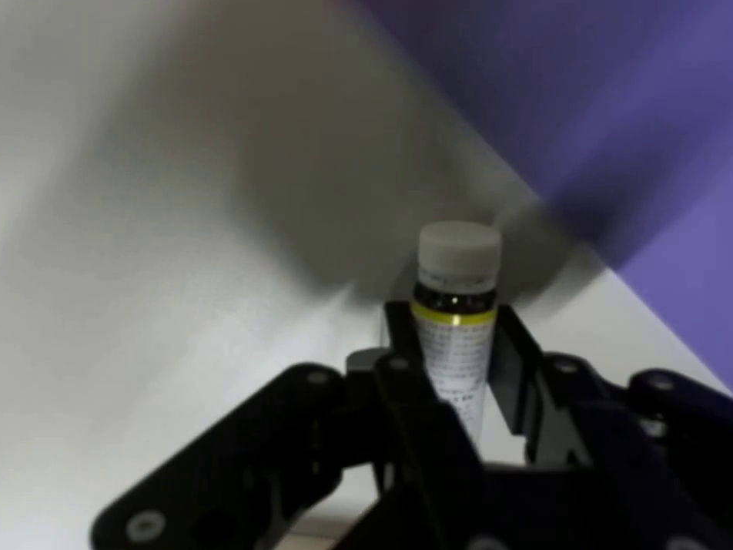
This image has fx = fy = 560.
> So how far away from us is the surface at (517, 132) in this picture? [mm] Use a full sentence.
Measured from the camera, the surface at (517, 132) is 159 mm away.
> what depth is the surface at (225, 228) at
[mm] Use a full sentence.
The surface at (225, 228) sits 158 mm from the camera.
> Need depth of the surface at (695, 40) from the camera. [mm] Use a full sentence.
The picture puts the surface at (695, 40) at a depth of 157 mm.
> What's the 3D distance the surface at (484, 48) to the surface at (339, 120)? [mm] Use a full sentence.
Between the surface at (484, 48) and the surface at (339, 120), the distance is 43 mm.
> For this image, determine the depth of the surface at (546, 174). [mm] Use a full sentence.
Seen from the camera, the surface at (546, 174) lies at a depth of 165 mm.
